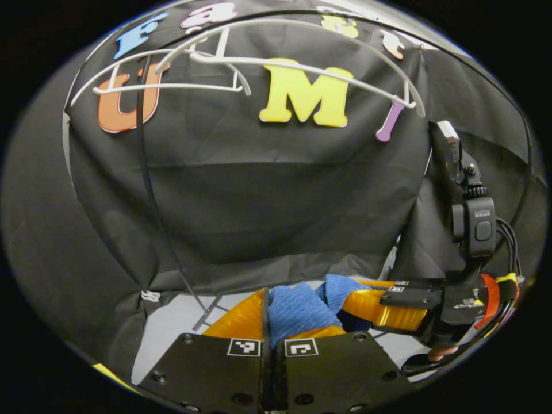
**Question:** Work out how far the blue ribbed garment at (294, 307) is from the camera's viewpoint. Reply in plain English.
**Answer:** Looking through the camera, the blue ribbed garment at (294, 307) is about 101 millimetres away.

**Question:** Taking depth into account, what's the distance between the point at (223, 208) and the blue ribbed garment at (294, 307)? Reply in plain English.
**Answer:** Measured in 3D, the distance from the point at (223, 208) to the blue ribbed garment at (294, 307) is 598 millimetres.

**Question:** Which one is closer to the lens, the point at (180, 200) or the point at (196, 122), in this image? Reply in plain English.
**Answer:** Between the point at (180, 200) and the point at (196, 122), the one closer to the camera is the point at (196, 122).

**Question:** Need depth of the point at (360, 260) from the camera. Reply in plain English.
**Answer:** The estimated depth of the point at (360, 260) from the camera is 1028 millimetres.

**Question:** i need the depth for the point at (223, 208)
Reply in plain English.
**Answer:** Judging by eye, the point at (223, 208) is 659 millimetres from the camera.

